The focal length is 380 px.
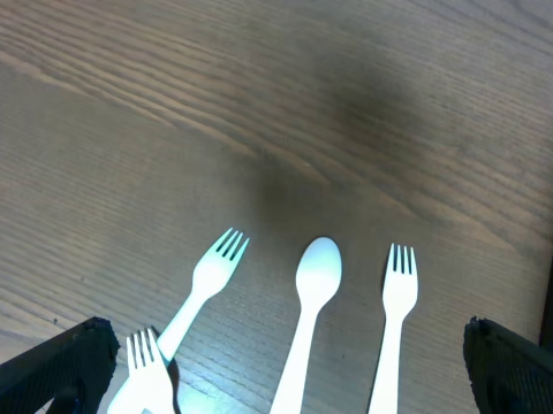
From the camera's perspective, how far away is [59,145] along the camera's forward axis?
30.8 cm

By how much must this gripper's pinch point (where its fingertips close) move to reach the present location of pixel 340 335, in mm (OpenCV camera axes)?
(47, 63, 185)

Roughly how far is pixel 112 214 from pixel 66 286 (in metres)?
0.063

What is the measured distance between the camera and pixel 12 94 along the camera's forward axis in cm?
31.7

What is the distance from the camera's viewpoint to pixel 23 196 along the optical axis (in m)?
0.299

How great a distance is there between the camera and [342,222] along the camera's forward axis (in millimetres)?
299

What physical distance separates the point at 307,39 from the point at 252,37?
4.9cm

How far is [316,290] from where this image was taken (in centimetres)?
27.8

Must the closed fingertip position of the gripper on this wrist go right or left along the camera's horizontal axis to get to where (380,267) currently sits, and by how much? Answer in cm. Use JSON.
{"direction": "right", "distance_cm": 8.0}

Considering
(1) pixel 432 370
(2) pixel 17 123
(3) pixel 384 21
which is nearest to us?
(1) pixel 432 370

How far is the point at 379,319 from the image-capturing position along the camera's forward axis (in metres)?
0.283

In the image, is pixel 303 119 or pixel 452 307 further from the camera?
pixel 303 119

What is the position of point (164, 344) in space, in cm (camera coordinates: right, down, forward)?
(-8.1, 10.0, 27.3)

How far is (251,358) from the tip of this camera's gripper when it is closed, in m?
0.197

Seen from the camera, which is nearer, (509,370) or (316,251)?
(509,370)

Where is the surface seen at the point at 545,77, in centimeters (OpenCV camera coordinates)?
(24.6, -11.8, 33.2)

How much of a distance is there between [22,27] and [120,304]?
259 millimetres

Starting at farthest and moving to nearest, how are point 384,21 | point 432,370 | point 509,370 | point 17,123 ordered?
point 384,21, point 17,123, point 432,370, point 509,370

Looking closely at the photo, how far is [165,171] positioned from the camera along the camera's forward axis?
305mm

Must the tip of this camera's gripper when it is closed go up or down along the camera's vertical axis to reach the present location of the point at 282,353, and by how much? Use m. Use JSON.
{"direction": "down", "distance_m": 0.075}

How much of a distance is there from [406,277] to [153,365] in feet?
0.638

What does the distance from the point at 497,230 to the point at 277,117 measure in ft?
0.670

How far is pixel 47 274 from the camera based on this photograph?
28.6cm

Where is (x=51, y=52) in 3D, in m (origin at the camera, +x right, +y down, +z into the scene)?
(-0.195, -0.134, 0.327)

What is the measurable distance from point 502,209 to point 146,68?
1.064ft

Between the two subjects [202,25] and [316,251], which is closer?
[316,251]

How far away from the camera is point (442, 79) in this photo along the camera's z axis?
0.329m
